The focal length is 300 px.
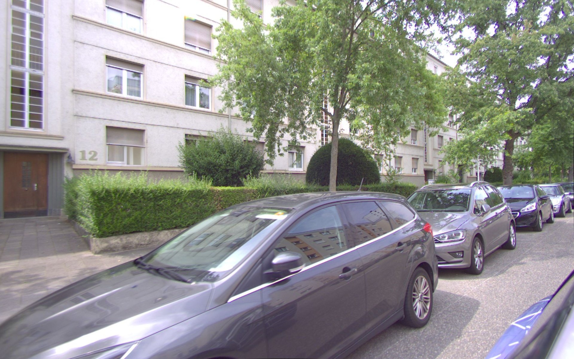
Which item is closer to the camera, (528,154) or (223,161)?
(223,161)

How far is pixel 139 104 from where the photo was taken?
13906 millimetres

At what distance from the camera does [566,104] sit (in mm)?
21779

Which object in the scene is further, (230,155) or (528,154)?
(528,154)

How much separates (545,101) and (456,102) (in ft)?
29.1

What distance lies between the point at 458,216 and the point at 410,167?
2758cm

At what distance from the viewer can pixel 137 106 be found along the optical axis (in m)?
13.8

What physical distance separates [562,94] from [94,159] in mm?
31302

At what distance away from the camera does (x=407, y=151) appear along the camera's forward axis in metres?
30.4

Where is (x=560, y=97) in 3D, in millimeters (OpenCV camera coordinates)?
(20190, -5499, 21609)

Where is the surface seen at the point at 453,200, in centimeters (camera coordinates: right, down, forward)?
(447, 61, 779)

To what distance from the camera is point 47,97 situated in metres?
12.0

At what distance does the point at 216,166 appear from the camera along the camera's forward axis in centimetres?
1092

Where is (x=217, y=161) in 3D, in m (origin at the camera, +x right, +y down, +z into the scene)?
(-2.41, -0.51, 10.96)

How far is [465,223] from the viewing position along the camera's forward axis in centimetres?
509

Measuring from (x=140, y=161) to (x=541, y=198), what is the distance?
15759 millimetres

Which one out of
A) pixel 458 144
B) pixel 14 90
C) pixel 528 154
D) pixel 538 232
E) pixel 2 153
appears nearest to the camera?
pixel 538 232

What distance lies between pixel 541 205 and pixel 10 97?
21.0 metres

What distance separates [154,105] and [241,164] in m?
6.31

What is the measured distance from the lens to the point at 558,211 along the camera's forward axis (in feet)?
36.4

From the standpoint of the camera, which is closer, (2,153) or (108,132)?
(2,153)

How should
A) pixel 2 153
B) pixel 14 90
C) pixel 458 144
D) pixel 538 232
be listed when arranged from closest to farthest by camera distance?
pixel 538 232 < pixel 2 153 < pixel 14 90 < pixel 458 144

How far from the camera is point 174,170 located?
14.9m
